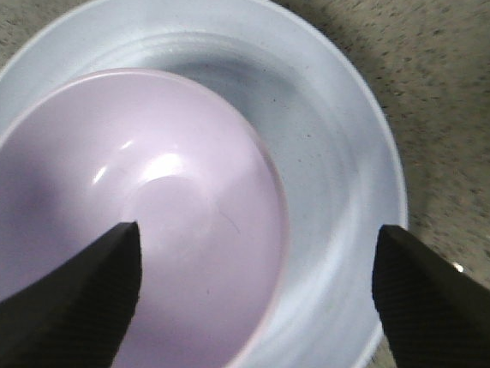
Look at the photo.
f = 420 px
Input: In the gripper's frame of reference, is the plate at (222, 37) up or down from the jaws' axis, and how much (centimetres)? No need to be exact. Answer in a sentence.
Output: Nudge it 5 cm up.
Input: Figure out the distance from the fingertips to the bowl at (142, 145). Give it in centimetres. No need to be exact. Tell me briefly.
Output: My estimate: 12 cm.
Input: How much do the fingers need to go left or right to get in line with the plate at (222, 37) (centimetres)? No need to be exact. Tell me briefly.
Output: 2 cm left or so.
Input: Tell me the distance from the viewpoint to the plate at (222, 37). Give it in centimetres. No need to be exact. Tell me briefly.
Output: Close to 22 cm.
